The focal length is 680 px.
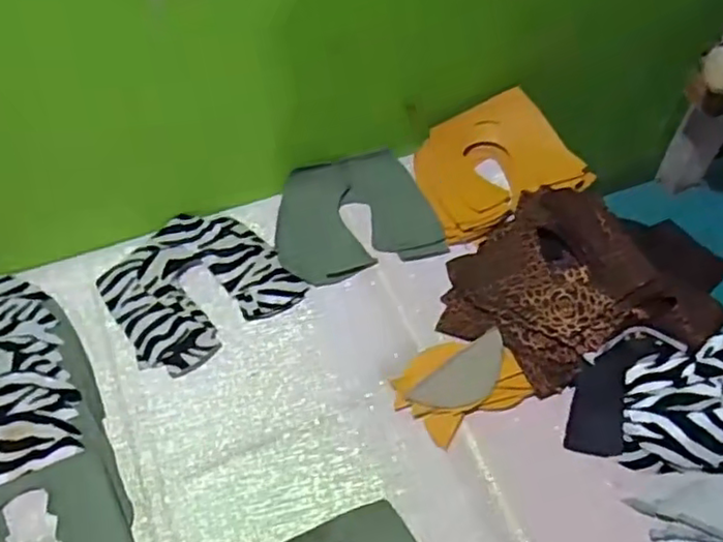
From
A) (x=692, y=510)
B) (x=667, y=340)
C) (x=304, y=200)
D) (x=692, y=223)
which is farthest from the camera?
(x=692, y=223)

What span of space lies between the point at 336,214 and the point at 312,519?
316 mm

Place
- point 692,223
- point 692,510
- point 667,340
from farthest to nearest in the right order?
point 692,223 > point 667,340 > point 692,510

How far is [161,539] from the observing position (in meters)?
0.542

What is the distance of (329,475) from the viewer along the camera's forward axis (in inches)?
22.61

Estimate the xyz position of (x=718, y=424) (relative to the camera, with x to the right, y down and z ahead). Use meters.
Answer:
(0.292, 0.126, 0.556)

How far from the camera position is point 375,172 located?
756mm

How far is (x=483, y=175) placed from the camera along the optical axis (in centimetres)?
73.9

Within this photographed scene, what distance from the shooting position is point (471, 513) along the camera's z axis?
0.552 m

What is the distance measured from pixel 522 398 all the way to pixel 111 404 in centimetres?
36.5

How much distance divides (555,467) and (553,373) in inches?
3.28

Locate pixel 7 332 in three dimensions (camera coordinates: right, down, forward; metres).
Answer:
(-0.338, 0.059, 0.650)

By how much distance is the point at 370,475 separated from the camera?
0.571 metres

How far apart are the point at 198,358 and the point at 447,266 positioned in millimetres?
261

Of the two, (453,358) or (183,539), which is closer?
(183,539)

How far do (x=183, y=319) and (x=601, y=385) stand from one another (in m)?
0.386

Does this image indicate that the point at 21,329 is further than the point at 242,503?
Yes

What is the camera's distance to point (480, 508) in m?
0.556

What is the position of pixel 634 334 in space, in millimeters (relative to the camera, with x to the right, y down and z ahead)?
(249, 58, 619)

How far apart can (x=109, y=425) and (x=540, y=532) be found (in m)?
0.374

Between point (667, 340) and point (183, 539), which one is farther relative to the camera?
point (667, 340)

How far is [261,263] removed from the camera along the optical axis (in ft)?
2.238

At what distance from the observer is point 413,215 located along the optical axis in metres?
0.721
